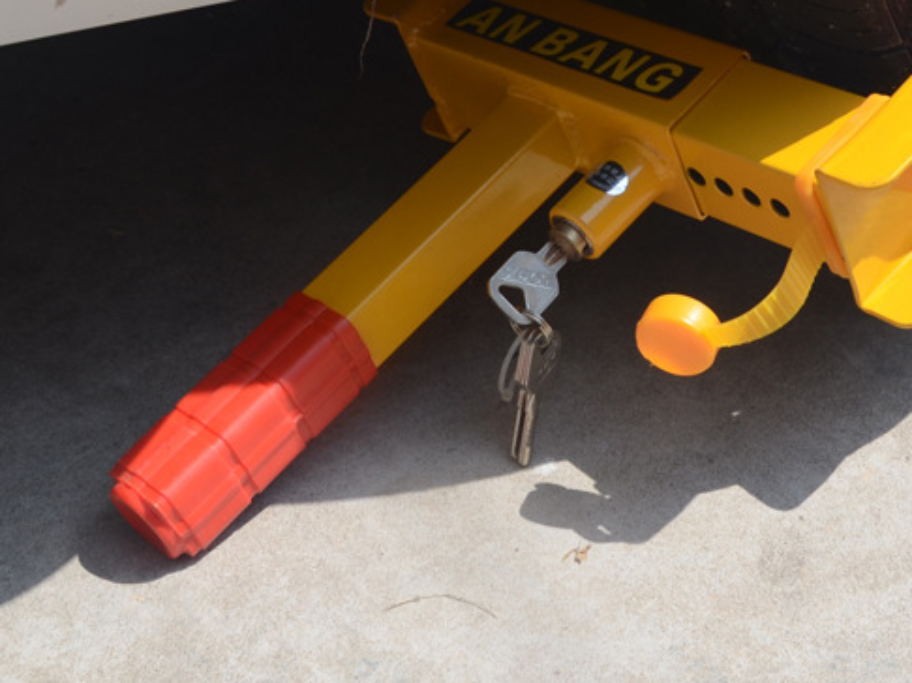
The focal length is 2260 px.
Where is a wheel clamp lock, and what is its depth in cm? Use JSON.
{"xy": [676, 156], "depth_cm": 89.3}
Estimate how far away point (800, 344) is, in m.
0.961
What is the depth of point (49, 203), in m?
1.029
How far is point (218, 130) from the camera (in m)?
1.077
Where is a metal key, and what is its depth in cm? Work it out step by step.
Pixel: (528, 381)
Opposite edges: (518, 464), (539, 319)
Size in pixels = sqrt((539 - 518)^2 + (464 - 319)^2) = 147 px
Real size: about 5.7 cm
Distance from the camera = focal length * real size / size in pixels = 2260 * 5.7 / 147 = 87.6 cm
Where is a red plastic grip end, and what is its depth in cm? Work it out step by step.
Pixel: (241, 426)
Opposite edges: (134, 528), (348, 321)
Size in pixels = sqrt((348 - 134)^2 + (528 - 321)^2) = 298 px
Real size: about 11.2 cm
Distance from the camera = focal length * real size / size in pixels = 2260 * 11.2 / 298 = 84.9 cm
